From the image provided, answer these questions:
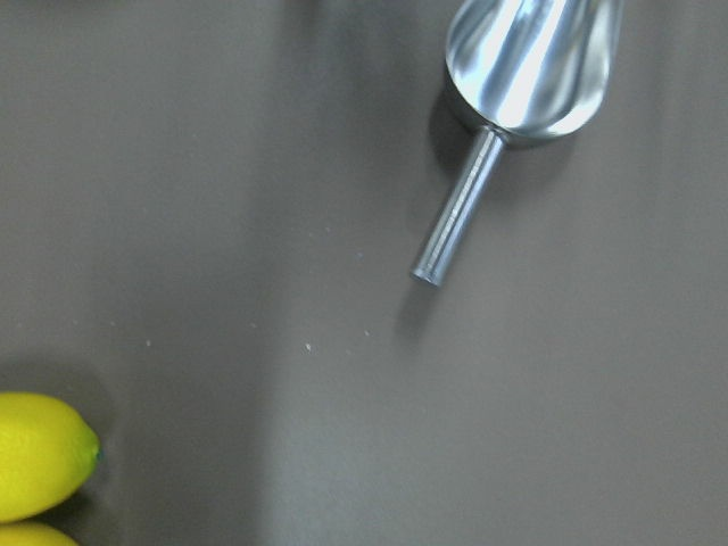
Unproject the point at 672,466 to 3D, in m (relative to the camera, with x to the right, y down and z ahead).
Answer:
(0.199, 0.127, 0.339)

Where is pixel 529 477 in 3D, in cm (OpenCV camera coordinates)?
(10.4, 13.0, 33.2)

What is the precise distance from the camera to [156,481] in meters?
0.32

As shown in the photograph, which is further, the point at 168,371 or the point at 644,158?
the point at 644,158

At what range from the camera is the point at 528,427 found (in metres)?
0.34

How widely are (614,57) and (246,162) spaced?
25.0cm

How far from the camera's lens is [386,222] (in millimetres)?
334

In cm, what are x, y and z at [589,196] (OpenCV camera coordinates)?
(14.6, -4.9, 34.3)

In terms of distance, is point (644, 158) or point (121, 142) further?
point (644, 158)

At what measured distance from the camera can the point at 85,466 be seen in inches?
10.83

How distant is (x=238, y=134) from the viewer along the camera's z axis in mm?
328

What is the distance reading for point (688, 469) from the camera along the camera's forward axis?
0.34 m

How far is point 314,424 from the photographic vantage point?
32.7 centimetres

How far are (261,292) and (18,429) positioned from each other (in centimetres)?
14.2

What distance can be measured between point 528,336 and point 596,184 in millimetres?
109

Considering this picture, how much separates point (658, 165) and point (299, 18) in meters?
0.25

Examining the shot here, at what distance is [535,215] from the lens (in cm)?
34.0

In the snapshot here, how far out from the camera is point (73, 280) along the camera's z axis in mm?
322

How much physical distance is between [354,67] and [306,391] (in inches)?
8.13

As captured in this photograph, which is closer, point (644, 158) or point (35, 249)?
point (35, 249)

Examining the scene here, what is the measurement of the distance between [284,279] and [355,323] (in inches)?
2.06
